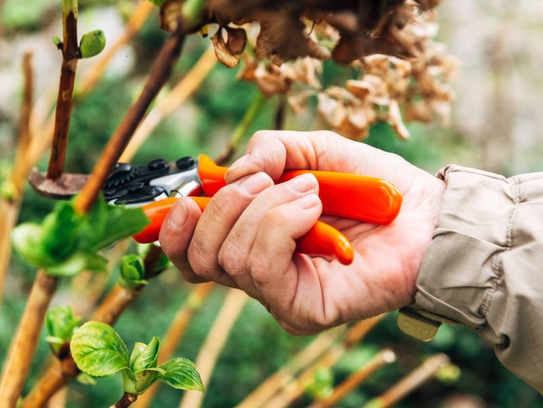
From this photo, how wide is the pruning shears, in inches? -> 2.2 in
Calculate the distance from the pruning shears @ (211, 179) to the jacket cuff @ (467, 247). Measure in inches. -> 5.7 in
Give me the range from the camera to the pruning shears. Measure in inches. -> 18.5 in
